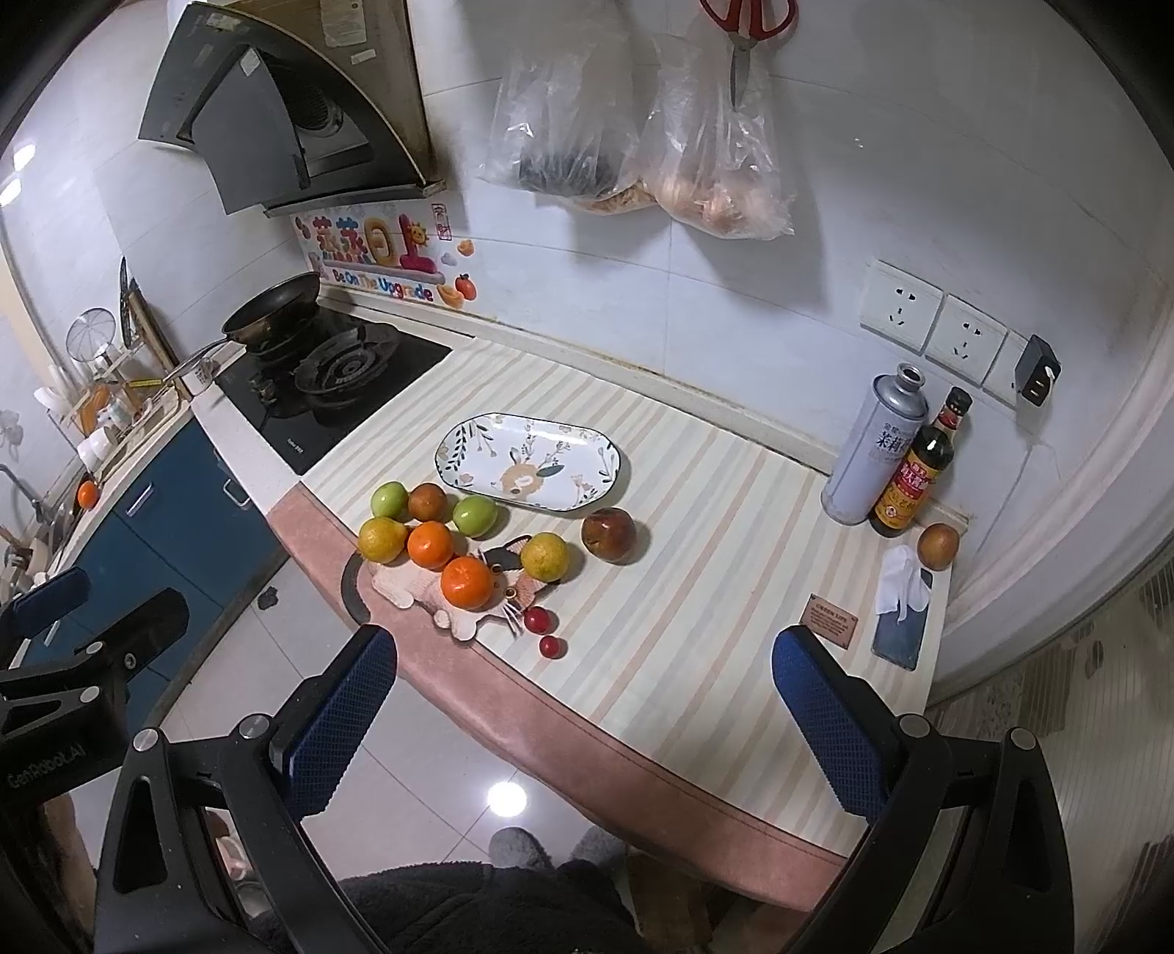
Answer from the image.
**To land on the empty oval floral plate at [531, 461], should the card move up or down on screen?**
Up.

**To bring the phone over to the empty oval floral plate at [531, 461], does the robot need to move it down or up in the image?**
Up.

**Against the phone, is the empty oval floral plate at [531, 461] positioned right or left in this shot?**
Left.

**Is the phone positioned on the right or on the left of the red apple, as seen in the image?**
Right.

**To bring the empty oval floral plate at [531, 461] to the card, should the robot move it toward the left or the right side of the image?**
Right.

**Does the red apple measure less than 20cm in width?**
Yes.

**What camera-frame translation would place the empty oval floral plate at [531, 461] exactly where the orange at [467, 581] is (left/right, up/down, forward/back)? Give it in cm.**
5.8cm to the left, 15.2cm down and 16.0cm back.

